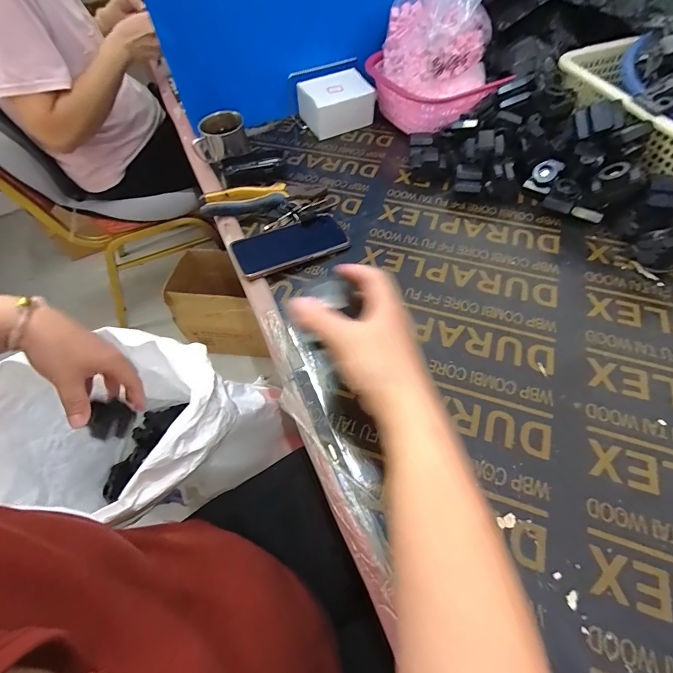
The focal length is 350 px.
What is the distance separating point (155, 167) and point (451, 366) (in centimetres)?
95.3

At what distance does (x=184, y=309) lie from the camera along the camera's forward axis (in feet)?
3.407

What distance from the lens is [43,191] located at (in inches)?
36.14

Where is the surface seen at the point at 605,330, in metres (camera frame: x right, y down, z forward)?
(0.326, -0.007, 0.421)

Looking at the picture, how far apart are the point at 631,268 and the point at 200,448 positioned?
0.621 m

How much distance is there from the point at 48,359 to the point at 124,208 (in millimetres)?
807

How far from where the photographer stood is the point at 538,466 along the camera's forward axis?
13.49 inches

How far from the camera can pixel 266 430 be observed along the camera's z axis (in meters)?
0.644

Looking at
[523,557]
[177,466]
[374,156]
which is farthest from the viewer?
[374,156]

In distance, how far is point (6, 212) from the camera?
1607 millimetres

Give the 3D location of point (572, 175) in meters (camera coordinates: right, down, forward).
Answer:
(0.349, -0.239, 0.515)

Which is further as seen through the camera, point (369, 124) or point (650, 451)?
point (369, 124)

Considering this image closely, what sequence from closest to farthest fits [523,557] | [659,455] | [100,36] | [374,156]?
1. [523,557]
2. [659,455]
3. [374,156]
4. [100,36]

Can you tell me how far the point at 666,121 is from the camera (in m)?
0.455

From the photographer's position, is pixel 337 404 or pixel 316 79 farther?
pixel 316 79

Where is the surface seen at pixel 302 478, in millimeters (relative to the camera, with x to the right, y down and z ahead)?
(-52, 219, 536)

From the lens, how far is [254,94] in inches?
40.22

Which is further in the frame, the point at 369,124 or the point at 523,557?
the point at 369,124

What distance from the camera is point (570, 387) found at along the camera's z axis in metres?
0.385

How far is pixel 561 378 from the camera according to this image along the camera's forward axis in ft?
1.281

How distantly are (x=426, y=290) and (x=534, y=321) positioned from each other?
0.138 meters

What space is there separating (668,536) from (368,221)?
493 millimetres

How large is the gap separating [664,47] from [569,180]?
0.216 metres
